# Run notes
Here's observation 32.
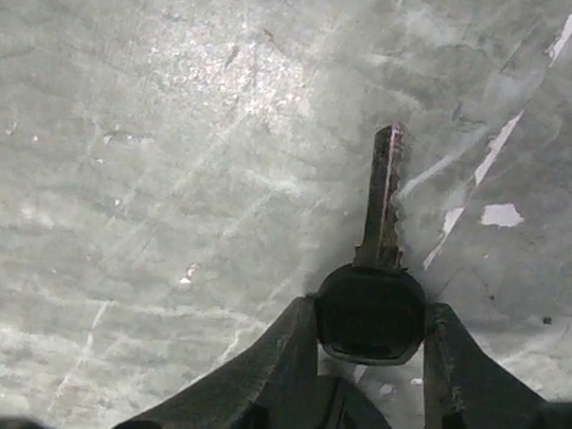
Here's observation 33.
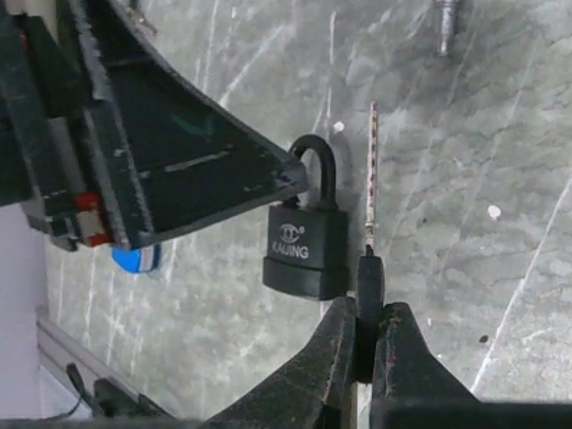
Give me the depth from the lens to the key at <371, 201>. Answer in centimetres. 33.3cm.
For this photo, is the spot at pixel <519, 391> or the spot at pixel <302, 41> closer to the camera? The spot at pixel <519, 391>.
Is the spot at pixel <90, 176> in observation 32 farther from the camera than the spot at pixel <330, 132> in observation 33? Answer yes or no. No.
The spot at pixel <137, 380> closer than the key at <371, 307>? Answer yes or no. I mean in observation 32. No.
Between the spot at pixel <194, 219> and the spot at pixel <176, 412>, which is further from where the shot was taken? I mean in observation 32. The spot at pixel <194, 219>.
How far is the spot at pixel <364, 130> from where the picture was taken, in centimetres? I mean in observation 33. 33.3cm.
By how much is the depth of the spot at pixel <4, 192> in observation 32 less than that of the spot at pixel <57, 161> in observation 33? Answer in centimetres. 8.8cm.
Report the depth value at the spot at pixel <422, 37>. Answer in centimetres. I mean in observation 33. 29.5cm.
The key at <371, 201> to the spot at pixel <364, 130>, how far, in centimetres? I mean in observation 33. 3.8cm.
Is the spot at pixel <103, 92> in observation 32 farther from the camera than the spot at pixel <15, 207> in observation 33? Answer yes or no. No.
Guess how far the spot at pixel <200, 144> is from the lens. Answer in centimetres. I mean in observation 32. 13.6cm.
